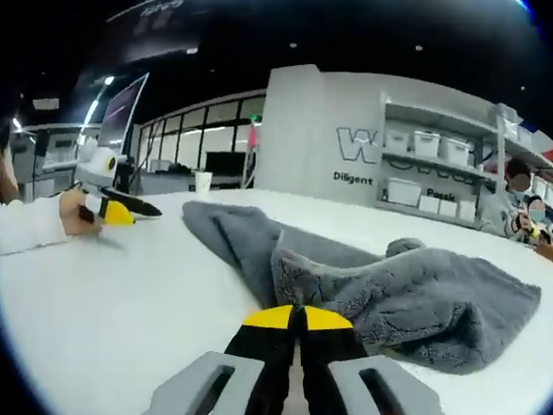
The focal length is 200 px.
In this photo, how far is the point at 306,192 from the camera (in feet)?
9.15

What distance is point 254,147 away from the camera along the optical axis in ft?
9.06

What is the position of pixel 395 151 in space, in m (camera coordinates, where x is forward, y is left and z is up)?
(1.704, -1.189, 0.589)

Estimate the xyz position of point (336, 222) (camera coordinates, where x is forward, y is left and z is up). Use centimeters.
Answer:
(50.3, -15.5, -3.9)

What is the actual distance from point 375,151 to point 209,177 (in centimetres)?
229.5

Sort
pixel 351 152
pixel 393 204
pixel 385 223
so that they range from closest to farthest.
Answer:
pixel 385 223, pixel 393 204, pixel 351 152

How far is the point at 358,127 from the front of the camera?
238.4 cm

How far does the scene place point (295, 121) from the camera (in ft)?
8.81

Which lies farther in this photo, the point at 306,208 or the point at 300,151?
the point at 300,151

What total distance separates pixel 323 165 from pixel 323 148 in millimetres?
240

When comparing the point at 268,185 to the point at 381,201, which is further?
the point at 268,185

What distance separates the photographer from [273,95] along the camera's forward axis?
2.73 m

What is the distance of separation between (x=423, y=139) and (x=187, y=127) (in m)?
5.07

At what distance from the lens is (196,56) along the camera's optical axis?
2.33 m

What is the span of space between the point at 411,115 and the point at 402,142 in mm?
410

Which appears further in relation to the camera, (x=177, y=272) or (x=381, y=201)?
(x=381, y=201)

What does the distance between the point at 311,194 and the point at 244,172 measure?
3.332ft

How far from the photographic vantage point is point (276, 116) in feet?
9.05

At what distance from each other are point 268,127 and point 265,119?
136 millimetres

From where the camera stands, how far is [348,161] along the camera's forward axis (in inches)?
98.49

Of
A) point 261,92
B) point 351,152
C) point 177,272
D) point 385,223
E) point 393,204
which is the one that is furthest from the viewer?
point 261,92

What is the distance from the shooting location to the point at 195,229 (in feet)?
1.00

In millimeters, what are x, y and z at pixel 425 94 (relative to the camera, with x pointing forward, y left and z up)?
(1853, -2015, 1621)
